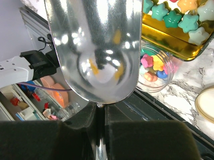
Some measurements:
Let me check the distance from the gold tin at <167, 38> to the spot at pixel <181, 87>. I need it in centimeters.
10.7 cm

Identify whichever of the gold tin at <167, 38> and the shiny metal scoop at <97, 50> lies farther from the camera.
the gold tin

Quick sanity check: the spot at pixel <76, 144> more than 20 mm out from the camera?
yes

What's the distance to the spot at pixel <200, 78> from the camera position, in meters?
0.217 m

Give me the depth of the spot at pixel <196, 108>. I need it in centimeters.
24.0 cm

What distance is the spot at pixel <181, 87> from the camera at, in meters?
0.250 m

